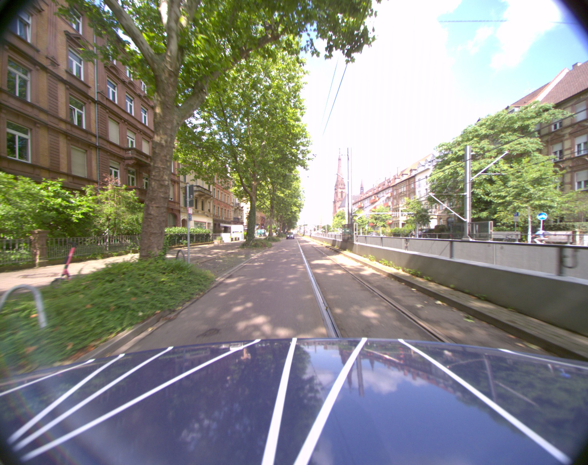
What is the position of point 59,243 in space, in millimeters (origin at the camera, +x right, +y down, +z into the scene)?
(-11958, 433, 10473)

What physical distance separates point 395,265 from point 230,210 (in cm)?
4958

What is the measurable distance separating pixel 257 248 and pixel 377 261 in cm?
1264

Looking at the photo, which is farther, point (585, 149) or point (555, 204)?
point (585, 149)

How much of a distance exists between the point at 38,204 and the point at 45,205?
0.20 m

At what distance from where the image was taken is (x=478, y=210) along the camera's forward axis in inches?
1027

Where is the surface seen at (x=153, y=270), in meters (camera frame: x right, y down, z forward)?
(-3.66, 0.92, 5.33)

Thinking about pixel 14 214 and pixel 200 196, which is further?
pixel 200 196

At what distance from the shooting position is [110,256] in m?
11.2

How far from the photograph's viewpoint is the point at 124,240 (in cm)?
1224

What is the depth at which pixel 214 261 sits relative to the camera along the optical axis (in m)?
11.4

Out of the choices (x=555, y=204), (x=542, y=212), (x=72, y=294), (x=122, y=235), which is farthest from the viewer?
(x=542, y=212)

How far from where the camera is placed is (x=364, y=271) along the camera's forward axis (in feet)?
27.0

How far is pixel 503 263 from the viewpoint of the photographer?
11374 mm

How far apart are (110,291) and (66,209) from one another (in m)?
9.14

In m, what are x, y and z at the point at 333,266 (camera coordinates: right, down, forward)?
(1.78, 1.50, 9.71)

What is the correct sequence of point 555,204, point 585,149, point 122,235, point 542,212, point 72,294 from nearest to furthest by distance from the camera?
point 72,294 → point 122,235 → point 555,204 → point 542,212 → point 585,149

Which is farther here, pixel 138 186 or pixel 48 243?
pixel 138 186

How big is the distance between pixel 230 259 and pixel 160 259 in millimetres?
6389

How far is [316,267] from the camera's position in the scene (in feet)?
31.4

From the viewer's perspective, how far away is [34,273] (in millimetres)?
7704

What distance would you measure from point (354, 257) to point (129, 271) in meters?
10.2

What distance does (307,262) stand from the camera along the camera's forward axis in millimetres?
10775
